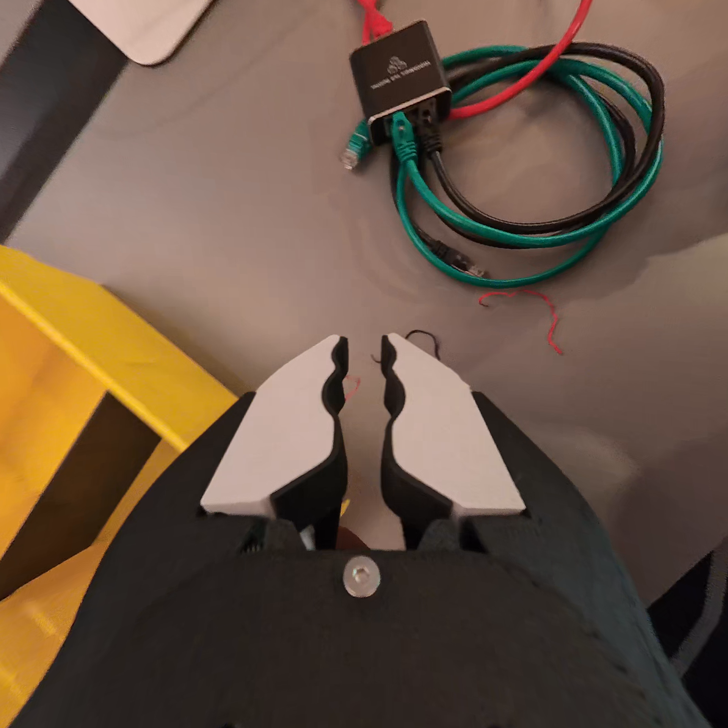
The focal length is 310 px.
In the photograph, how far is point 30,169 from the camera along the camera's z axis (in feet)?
0.93

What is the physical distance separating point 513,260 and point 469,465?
7.41 inches

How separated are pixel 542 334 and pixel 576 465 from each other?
91 millimetres

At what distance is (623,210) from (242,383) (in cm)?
26.9

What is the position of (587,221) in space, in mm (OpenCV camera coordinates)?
(129, -82, 176)

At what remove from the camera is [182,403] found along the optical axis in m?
0.17

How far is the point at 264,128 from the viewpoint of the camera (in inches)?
9.64

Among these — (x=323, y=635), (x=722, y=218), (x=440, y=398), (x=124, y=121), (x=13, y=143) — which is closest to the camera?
(x=323, y=635)

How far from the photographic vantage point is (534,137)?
0.692ft

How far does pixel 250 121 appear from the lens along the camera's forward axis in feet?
0.81

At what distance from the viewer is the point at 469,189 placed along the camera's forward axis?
0.22m

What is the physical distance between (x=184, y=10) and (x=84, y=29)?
0.10 m

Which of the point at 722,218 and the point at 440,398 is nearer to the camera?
the point at 440,398

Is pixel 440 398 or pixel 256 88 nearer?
pixel 440 398

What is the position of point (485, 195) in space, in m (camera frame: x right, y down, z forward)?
(0.086, -0.119, 0.216)

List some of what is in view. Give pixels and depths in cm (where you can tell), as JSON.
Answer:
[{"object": "black cord", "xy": [431, 135]}, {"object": "black switch", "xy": [400, 79], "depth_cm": 18.7}, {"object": "thin red wire", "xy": [555, 319]}, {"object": "thin red thread", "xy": [357, 384]}, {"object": "green cord", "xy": [532, 240]}, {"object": "grey table", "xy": [216, 204], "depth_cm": 25.1}]

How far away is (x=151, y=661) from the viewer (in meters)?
0.04

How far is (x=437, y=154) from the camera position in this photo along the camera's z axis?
18.5cm
